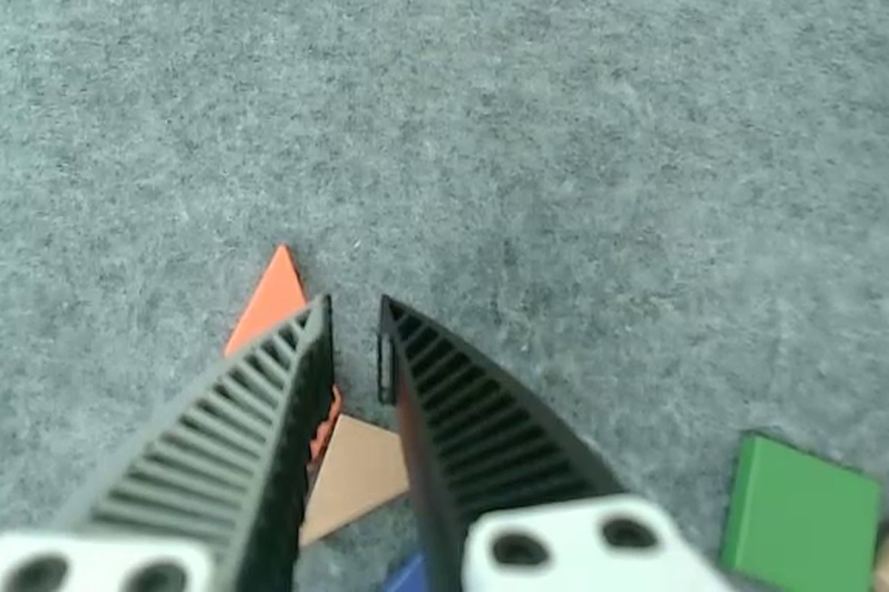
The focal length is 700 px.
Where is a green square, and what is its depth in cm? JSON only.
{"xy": [804, 513], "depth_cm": 18.5}
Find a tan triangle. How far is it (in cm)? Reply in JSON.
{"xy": [361, 475], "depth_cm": 17.6}
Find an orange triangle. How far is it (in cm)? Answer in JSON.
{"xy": [279, 297], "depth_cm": 19.0}
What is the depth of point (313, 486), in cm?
17.5
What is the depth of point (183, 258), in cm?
20.3
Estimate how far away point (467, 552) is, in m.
0.07
